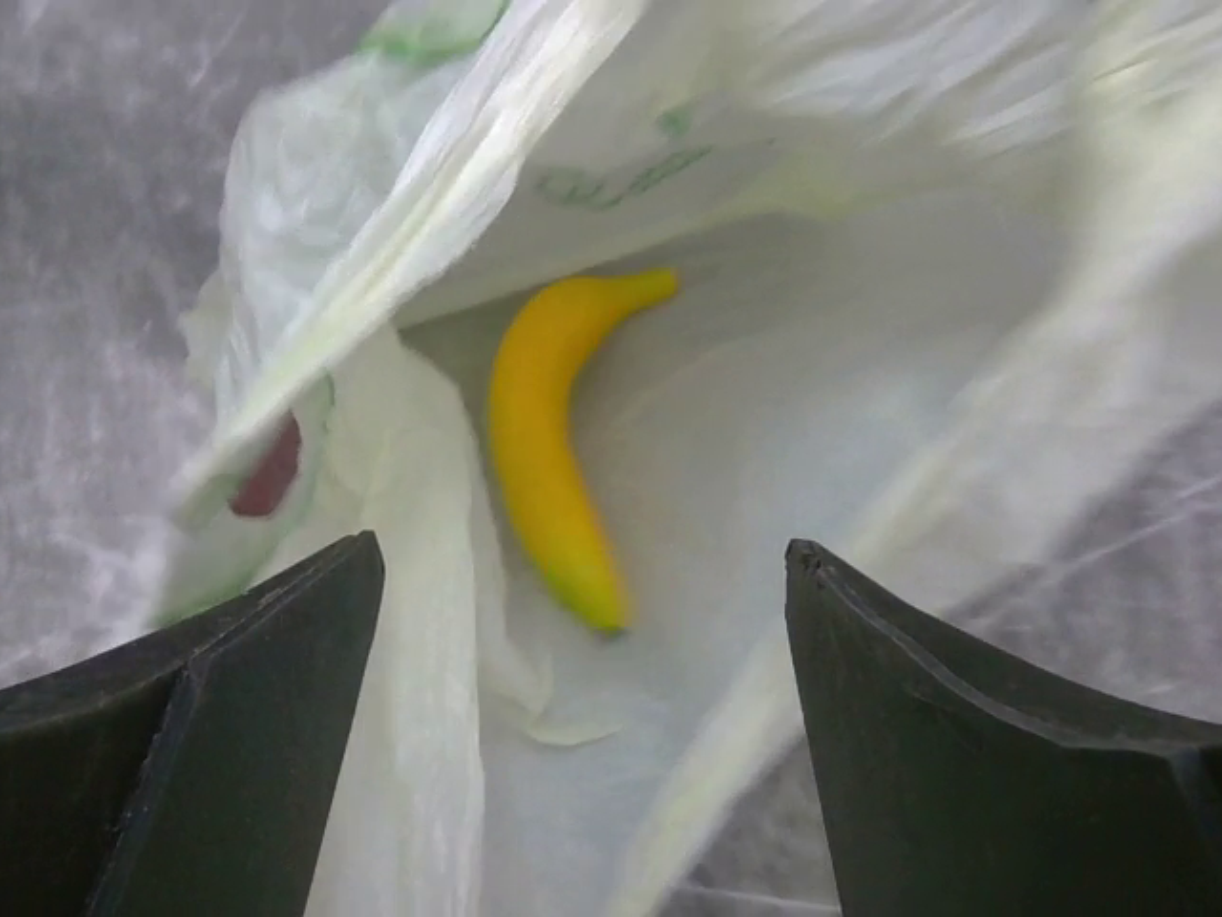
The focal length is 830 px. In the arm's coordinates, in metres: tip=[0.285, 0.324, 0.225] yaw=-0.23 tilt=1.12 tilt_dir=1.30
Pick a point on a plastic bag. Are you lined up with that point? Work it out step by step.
Plastic bag: pixel (848, 396)
Going straight down, the gripper lands at: (557, 619)
Gap right in the image ~ 0.133 m
Gap up in the image ~ 0.102 m
Image right, in the arm's axes = (cos(yaw), sin(yaw)) = (cos(-0.23), sin(-0.23)) = (0.974, -0.228)
Image up, in the arm's axes = (-sin(yaw), cos(yaw)) = (0.228, 0.974)
Move = gap right * image right + gap up * image up = 0.133 * (0.974, -0.228) + 0.102 * (0.228, 0.974) = (0.153, 0.069) m
New position = tip + move = (0.285, 0.324) + (0.153, 0.069) = (0.438, 0.393) m
Distance to move = sqrt(0.153**2 + 0.069**2) = 0.168 m
Lined up (within 0.02 m)? 0.168 >= 0.02, so no
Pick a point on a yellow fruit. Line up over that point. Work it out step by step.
Yellow fruit: pixel (579, 306)
Going straight down, the gripper lands at: (557, 619)
Gap right in the image ~ 0.006 m
Gap up in the image ~ 0.127 m
Image right, in the arm's axes = (cos(yaw), sin(yaw)) = (cos(-0.23), sin(-0.23)) = (0.974, -0.228)
Image up, in the arm's axes = (-sin(yaw), cos(yaw)) = (0.228, 0.974)
Move = gap right * image right + gap up * image up = 0.006 * (0.974, -0.228) + 0.127 * (0.228, 0.974) = (0.035, 0.122) m
New position = tip + move = (0.285, 0.324) + (0.035, 0.122) = (0.320, 0.446) m
Distance to move = sqrt(0.035**2 + 0.122**2) = 0.127 m
Lined up already (within 0.02 m)? 0.127 >= 0.02, so no
